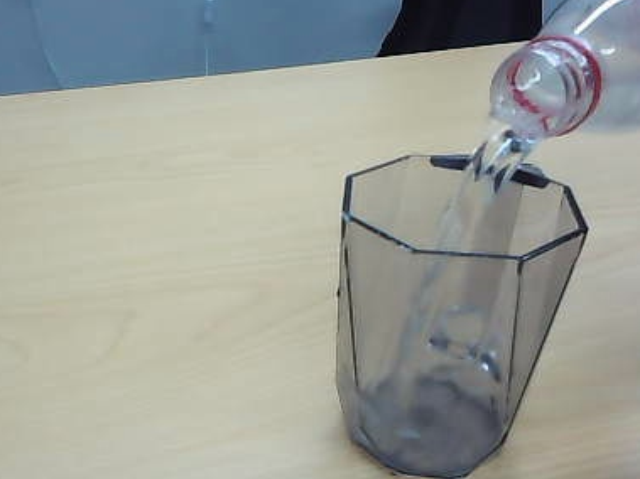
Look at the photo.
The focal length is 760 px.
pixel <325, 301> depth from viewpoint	39.5 centimetres
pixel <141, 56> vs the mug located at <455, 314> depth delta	159.1 centimetres
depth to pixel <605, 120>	28.1 centimetres
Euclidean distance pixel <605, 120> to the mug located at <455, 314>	9.1 centimetres
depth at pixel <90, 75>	181.0 centimetres
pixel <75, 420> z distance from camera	30.5 centimetres
